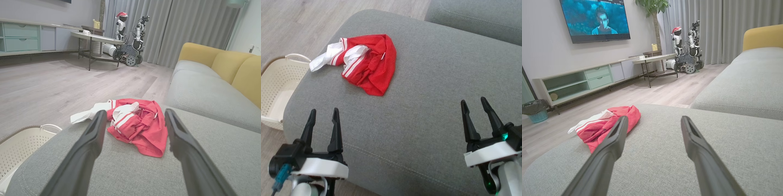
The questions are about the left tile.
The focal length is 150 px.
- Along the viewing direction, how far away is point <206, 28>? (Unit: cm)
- That's 321.3 cm.
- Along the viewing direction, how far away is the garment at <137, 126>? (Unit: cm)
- That's 36.1 cm.
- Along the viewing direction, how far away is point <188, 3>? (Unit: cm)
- That's 318.5 cm.
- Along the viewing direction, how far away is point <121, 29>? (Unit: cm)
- That's 347.3 cm.
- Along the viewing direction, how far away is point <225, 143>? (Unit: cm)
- That's 39.0 cm.
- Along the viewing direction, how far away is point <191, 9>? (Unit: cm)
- That's 319.6 cm.
